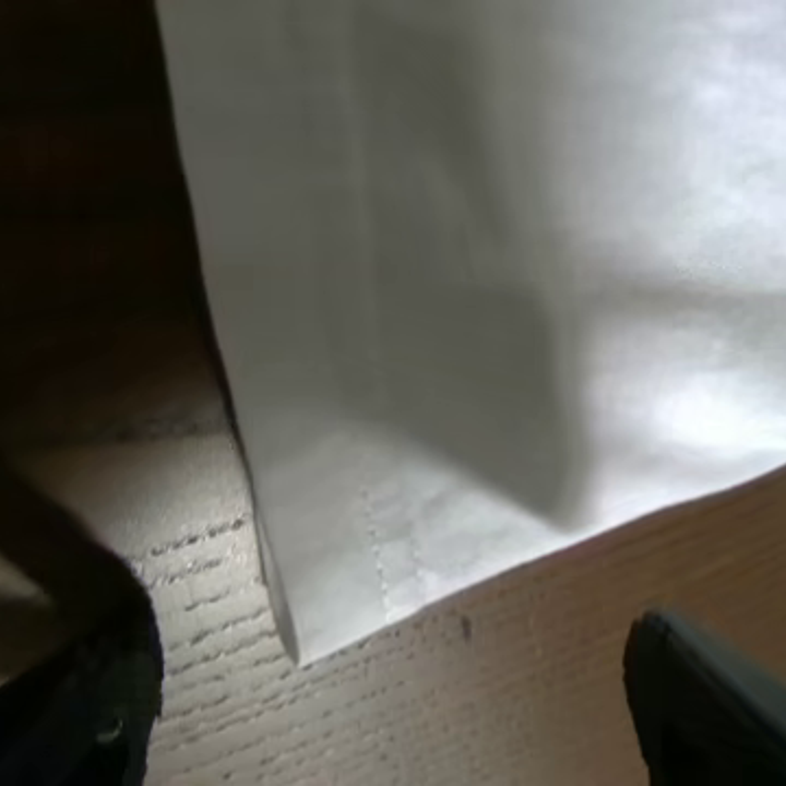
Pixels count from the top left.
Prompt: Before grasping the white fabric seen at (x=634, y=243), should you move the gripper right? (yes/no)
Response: Yes

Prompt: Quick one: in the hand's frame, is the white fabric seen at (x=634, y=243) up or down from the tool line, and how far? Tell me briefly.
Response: Just 4.8 cm up.

